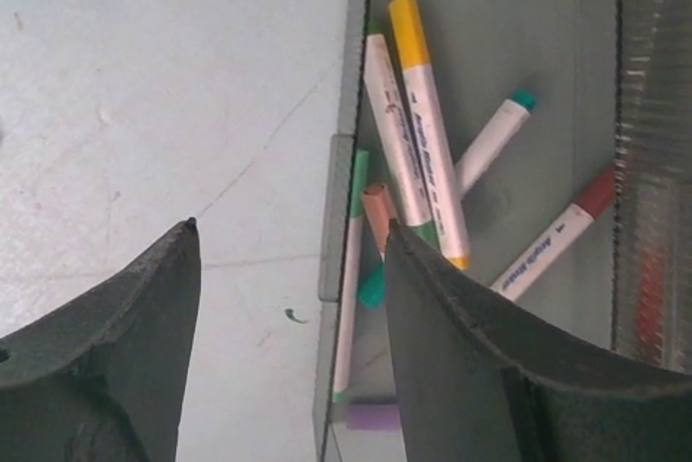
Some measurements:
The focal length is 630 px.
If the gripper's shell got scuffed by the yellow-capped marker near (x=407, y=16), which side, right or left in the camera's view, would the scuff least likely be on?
Left.
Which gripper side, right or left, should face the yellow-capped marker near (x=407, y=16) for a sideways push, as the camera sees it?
Right.
